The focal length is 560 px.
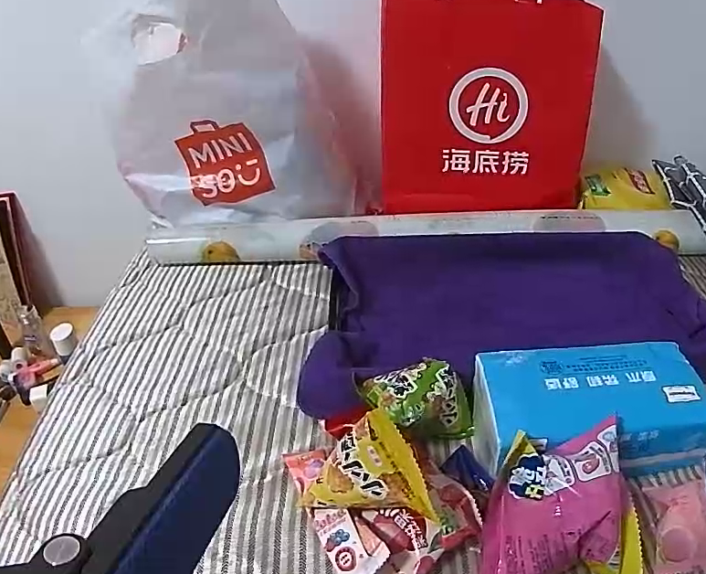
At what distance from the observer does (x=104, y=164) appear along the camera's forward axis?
2.402ft

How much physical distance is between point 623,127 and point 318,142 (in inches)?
16.20

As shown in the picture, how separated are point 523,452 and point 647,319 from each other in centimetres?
25.9

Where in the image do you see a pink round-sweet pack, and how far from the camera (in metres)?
(681, 535), 0.267 metres

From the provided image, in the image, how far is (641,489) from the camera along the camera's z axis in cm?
32.1

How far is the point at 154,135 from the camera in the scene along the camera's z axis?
554 mm

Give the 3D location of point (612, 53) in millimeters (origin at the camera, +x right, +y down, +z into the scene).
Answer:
(318, -299, 612)

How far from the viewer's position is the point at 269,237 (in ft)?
1.91

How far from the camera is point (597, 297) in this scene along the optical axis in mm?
505

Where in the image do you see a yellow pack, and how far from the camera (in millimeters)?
[366, 462], 283 millimeters

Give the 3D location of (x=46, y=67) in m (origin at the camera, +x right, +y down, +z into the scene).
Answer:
(-0.440, -0.288, 0.651)

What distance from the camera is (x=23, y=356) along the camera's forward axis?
735 millimetres

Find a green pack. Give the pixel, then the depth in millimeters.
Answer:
(416, 398), 346 millimeters

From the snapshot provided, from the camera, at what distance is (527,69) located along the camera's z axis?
53.2 centimetres

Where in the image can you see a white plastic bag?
(220,119)

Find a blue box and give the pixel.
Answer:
(595, 398)

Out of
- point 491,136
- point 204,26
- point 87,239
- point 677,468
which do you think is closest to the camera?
point 677,468

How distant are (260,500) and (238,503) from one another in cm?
1.5

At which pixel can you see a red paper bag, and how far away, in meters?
[489,110], 0.563 meters

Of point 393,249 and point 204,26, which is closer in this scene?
point 204,26

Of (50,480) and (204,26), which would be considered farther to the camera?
(204,26)

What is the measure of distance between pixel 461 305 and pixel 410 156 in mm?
188

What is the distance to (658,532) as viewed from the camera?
0.28 meters
